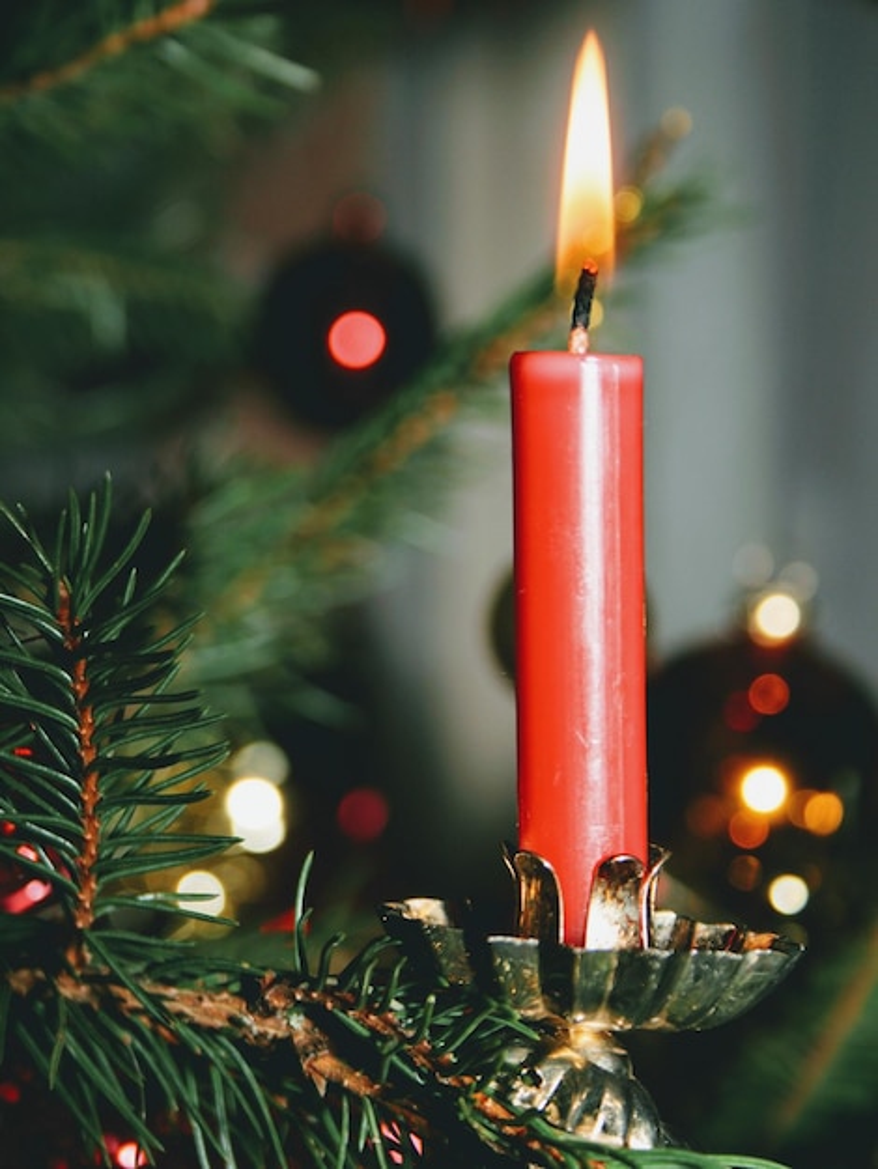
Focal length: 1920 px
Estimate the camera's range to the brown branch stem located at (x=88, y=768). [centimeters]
17.3 centimetres

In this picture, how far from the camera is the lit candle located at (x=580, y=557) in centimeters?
17.8 centimetres

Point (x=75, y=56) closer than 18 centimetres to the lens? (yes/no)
no

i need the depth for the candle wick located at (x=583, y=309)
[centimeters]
18.1 centimetres

